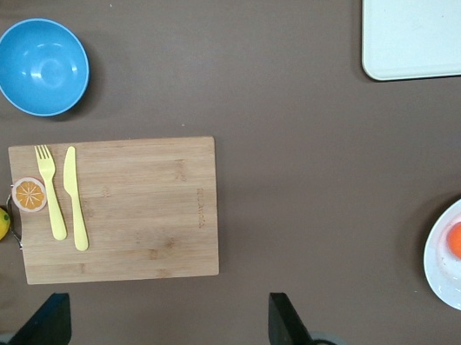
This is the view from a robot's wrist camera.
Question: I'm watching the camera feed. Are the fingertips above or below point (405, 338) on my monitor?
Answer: above

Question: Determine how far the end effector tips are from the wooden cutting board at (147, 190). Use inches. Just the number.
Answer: 15.5

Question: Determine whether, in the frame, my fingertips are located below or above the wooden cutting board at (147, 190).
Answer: below

